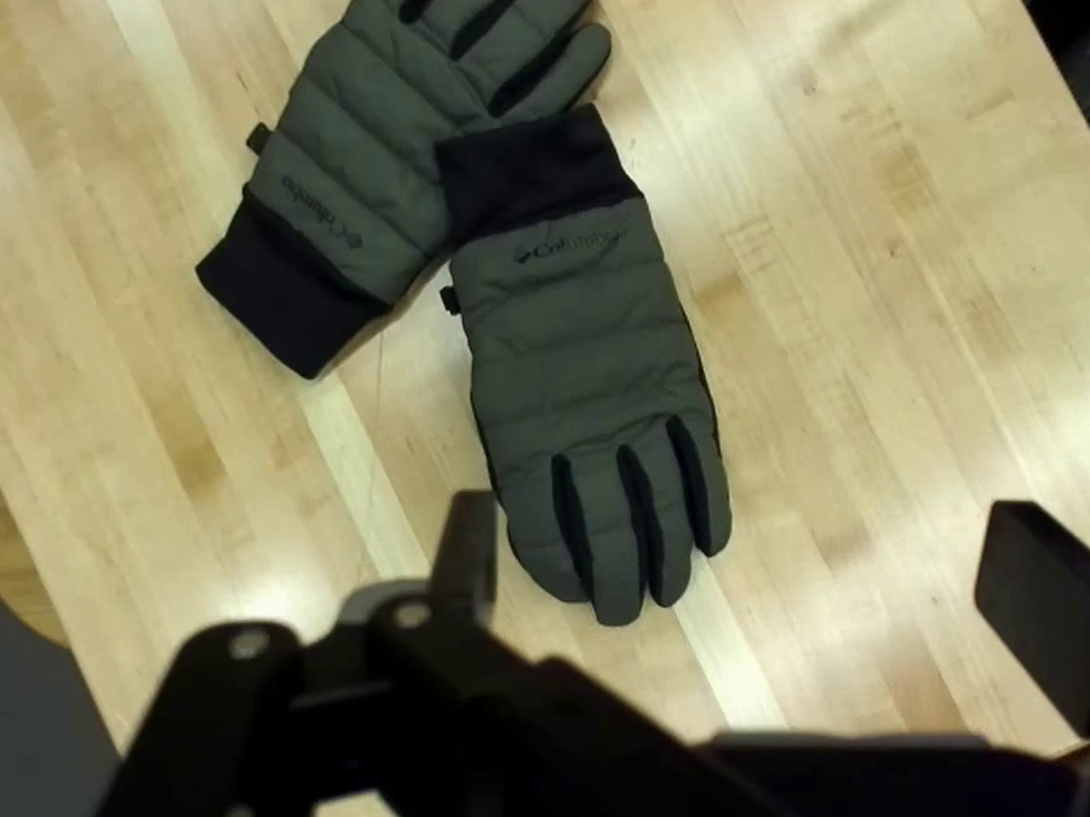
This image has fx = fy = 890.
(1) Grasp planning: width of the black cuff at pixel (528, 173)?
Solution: 0.047m
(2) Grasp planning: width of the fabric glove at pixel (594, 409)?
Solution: 0.109m
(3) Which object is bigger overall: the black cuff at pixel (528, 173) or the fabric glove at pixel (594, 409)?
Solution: The fabric glove
